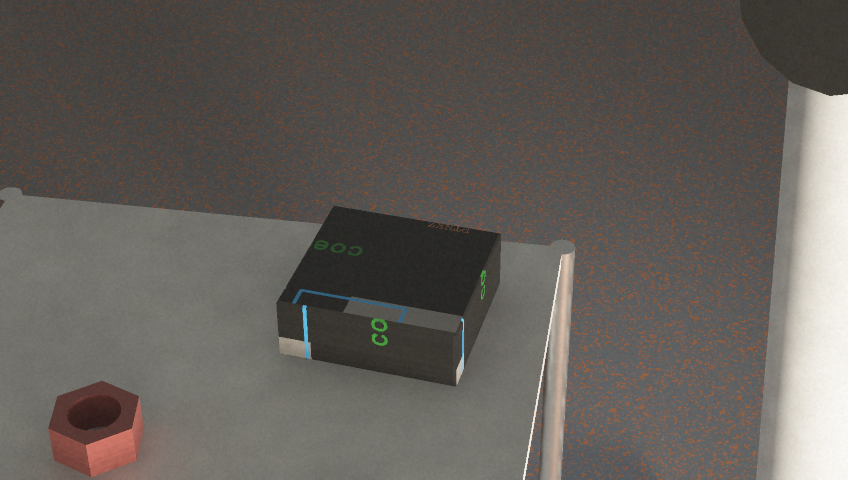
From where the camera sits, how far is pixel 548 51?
85.34 inches

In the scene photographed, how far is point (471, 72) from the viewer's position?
2124 millimetres

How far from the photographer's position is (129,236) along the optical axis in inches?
29.54

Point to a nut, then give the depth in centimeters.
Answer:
(102, 442), 61.6 centimeters

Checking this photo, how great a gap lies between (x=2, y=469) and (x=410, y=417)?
160 mm

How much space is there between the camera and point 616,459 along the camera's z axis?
5.046 ft

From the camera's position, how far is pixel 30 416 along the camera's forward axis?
65.1 centimetres

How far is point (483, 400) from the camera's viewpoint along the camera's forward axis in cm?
65.8

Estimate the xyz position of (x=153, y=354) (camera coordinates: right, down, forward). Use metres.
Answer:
(-0.113, 0.048, 0.682)

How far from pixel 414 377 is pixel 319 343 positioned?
0.04 m

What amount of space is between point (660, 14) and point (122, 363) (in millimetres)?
1676

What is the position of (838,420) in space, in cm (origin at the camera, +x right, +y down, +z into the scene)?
(21.0, 9.1, 82.4)

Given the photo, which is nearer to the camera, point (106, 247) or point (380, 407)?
point (380, 407)

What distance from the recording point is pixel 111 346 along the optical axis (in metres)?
0.69

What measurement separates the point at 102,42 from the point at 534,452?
96.3 cm

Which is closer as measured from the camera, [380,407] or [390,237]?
[380,407]

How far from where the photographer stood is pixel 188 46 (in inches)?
85.96

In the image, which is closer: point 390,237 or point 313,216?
point 390,237
